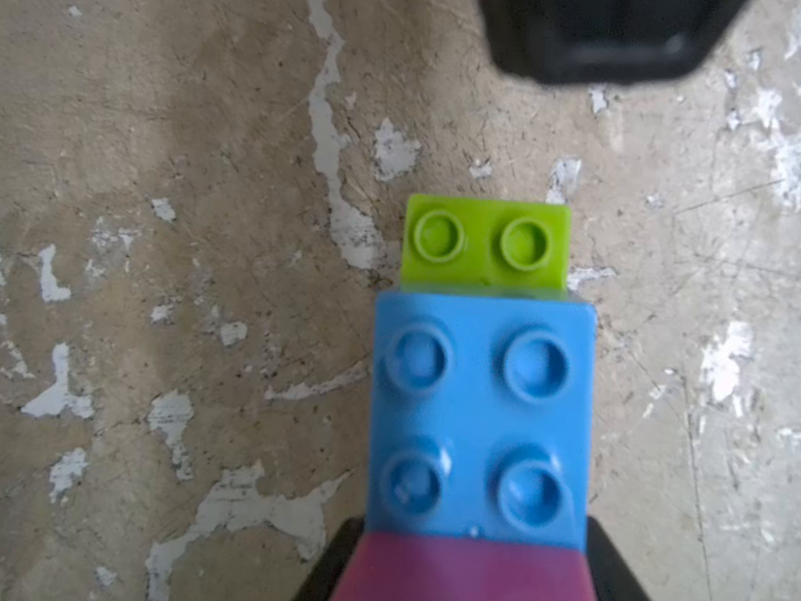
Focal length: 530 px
**I need the distance from the fingertips to the lime brick at [476, 243]. A rough figure will do. Spell it out.**
Five centimetres

